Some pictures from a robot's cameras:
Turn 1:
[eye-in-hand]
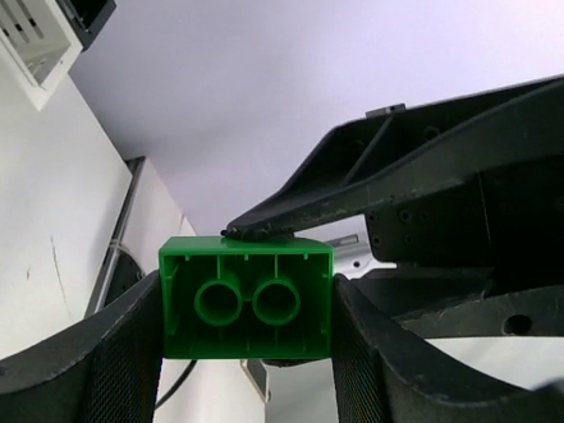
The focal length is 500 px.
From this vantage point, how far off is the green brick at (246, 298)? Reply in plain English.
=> 13.5 centimetres or so.
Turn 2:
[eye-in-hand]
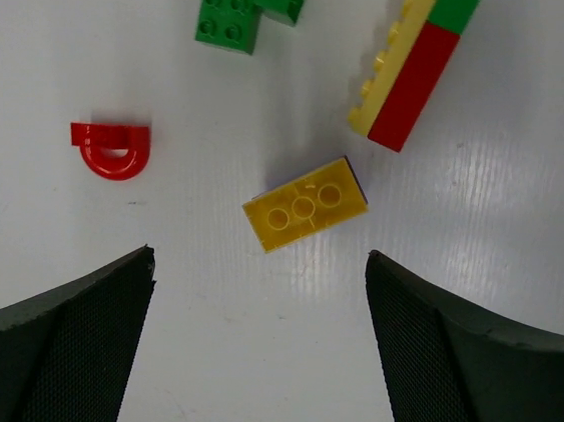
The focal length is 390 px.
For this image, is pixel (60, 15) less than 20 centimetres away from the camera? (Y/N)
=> N
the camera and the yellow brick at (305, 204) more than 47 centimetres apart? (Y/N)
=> N
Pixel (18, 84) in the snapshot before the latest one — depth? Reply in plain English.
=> 32.4 centimetres or so.
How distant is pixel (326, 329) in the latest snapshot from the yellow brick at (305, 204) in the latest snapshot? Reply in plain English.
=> 10.6 centimetres
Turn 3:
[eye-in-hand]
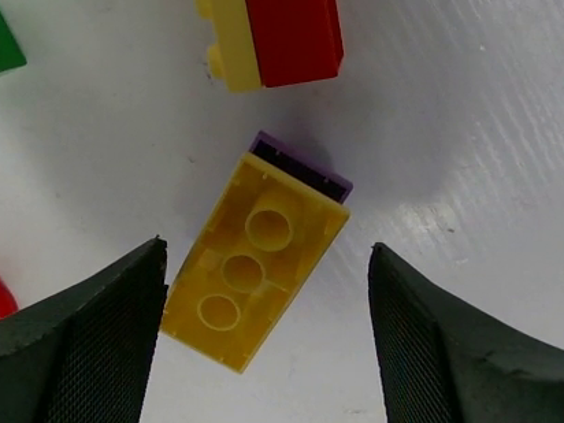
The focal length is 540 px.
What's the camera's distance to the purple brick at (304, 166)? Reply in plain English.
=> It's about 14.9 centimetres away.
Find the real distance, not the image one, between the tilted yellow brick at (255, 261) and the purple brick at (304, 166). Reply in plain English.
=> It's about 3.0 centimetres.
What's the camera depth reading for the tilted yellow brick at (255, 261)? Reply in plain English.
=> It's about 14.6 centimetres away.
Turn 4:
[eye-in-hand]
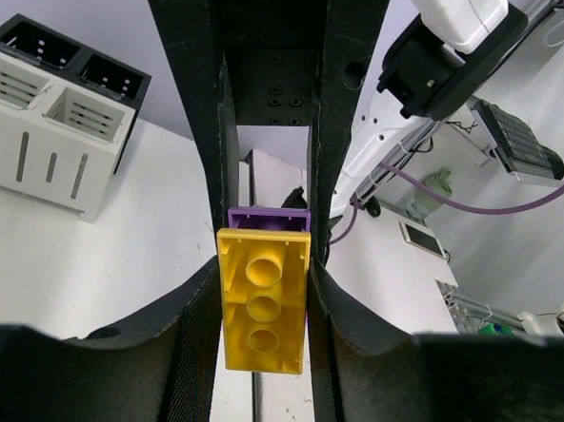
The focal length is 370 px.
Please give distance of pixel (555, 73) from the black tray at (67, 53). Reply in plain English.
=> 100.4 centimetres or so.
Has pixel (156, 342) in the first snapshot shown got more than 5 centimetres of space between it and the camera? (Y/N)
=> Y
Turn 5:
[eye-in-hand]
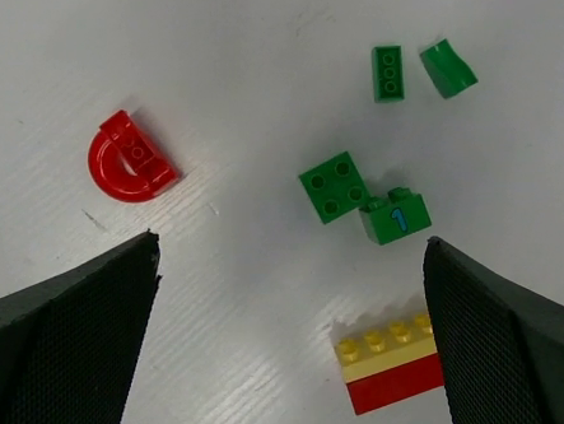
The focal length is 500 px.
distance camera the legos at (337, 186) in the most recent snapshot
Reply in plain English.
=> I'd say 28.1 centimetres.
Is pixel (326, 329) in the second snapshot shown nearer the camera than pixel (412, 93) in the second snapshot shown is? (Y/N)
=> N
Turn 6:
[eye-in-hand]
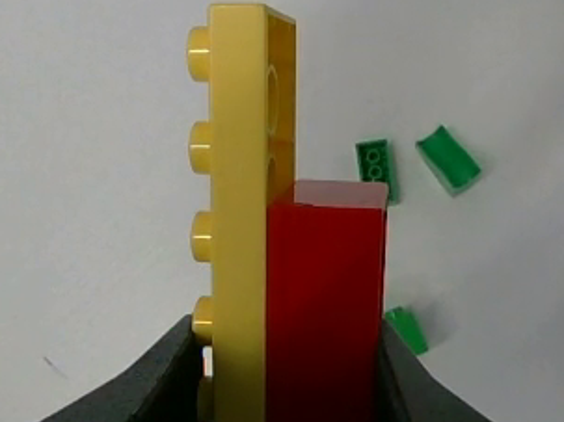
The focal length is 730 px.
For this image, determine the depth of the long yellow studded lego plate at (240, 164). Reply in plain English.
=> Maybe 12.2 centimetres.
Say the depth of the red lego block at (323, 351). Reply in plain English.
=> Its depth is about 12.5 centimetres.
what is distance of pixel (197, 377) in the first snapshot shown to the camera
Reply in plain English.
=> Looks like 78.5 centimetres.
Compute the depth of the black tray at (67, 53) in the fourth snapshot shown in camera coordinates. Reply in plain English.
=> 53.8 centimetres from the camera.
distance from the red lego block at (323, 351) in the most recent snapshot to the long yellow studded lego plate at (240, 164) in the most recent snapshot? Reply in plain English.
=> That's roughly 3.5 centimetres.
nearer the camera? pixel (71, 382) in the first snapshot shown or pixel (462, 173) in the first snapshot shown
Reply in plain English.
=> Pixel (71, 382) in the first snapshot shown.
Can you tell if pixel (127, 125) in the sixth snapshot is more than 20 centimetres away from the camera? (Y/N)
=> Y
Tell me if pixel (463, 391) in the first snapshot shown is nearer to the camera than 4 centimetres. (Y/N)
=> N
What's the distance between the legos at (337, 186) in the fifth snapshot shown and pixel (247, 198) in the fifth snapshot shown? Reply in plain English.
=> 5.4 centimetres or so.
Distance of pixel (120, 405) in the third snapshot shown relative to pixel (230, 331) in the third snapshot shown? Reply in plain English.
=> It comes to 4.8 centimetres.
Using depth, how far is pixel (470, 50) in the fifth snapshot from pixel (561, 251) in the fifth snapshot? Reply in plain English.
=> 14.0 centimetres
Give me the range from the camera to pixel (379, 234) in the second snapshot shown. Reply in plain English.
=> 25.2 centimetres or so.
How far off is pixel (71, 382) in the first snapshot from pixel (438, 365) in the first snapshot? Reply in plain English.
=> About 5.7 centimetres, straight-line.
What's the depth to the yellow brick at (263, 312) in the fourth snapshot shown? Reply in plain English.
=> It's about 13.8 centimetres away.
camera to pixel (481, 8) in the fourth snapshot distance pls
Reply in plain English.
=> Looks like 34.1 centimetres.
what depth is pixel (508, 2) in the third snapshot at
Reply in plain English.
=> Close to 14.7 centimetres.
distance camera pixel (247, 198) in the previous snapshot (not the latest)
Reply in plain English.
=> Depth: 29.8 centimetres.
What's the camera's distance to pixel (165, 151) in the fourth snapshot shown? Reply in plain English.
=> Pixel (165, 151) in the fourth snapshot shown sits about 69.7 centimetres away.
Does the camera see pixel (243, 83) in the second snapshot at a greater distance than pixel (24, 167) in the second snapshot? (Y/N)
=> N
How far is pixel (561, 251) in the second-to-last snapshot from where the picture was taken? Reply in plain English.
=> I'd say 30.8 centimetres.
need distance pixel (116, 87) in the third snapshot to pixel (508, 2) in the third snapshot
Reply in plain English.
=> roughly 12.4 centimetres
